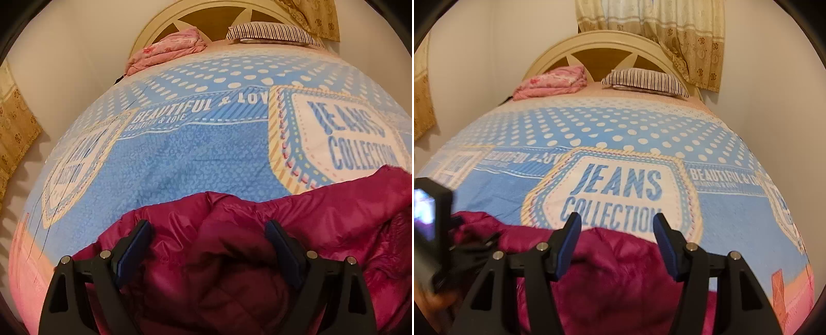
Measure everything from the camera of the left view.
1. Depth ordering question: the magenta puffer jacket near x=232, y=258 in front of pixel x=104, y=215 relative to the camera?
yes
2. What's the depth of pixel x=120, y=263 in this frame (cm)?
6.1 centimeters
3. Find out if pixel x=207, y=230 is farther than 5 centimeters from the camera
yes
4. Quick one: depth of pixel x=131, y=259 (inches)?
2.8 inches
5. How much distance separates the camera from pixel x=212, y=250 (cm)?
8.6 centimeters
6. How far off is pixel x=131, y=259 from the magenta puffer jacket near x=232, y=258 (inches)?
2.3 inches
